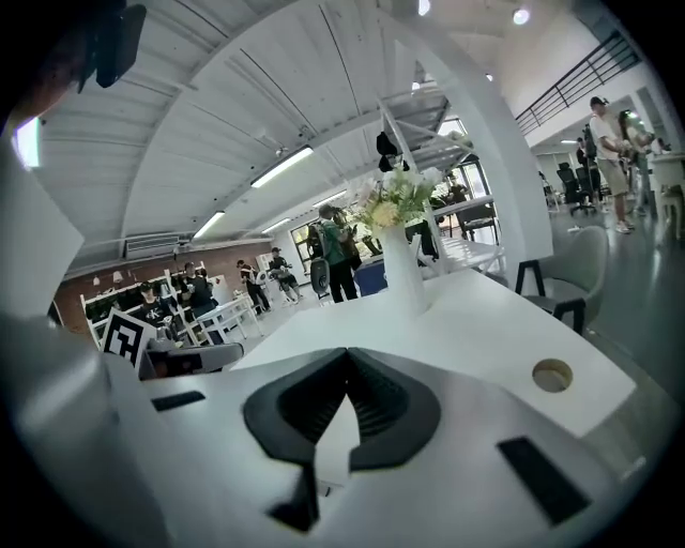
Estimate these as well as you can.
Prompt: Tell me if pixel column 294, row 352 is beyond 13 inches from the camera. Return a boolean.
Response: True

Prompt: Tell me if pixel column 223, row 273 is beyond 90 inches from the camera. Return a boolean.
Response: True

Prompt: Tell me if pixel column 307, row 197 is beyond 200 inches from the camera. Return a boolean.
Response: False

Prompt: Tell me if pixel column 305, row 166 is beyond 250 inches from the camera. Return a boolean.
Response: False

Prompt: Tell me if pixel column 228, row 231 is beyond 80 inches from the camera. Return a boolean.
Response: True

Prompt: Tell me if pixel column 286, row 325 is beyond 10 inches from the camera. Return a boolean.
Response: True

